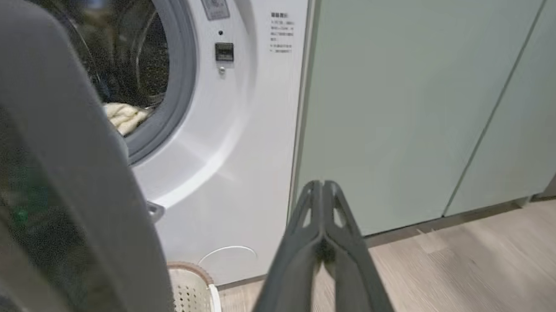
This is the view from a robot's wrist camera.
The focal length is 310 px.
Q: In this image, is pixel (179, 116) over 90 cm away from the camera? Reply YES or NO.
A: NO.
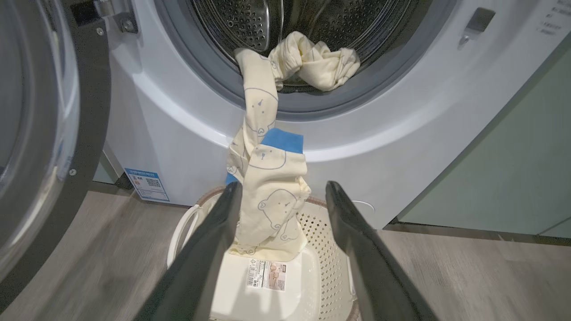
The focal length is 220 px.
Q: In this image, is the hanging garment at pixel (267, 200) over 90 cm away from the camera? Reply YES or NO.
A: NO.
